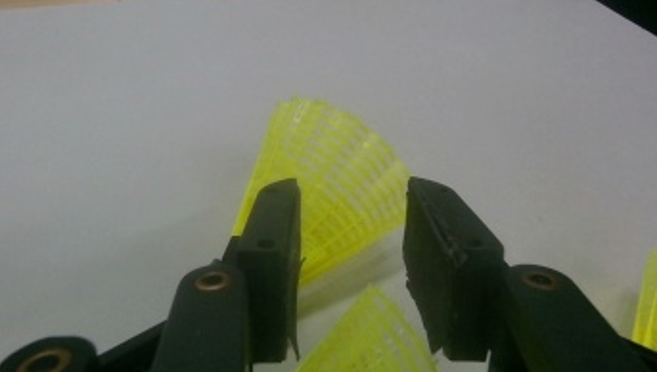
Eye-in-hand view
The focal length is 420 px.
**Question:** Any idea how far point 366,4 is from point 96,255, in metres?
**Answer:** Roughly 0.257 m in a straight line.

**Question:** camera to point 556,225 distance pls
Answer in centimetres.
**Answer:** 19.6 cm, roughly.

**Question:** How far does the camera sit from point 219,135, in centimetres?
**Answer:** Maybe 19.7 cm.

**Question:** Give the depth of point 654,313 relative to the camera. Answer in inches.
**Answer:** It's about 5.6 in away.

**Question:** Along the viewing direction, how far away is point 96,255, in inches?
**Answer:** Roughly 5.8 in from the viewpoint.

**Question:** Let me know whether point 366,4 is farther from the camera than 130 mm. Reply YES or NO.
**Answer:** YES

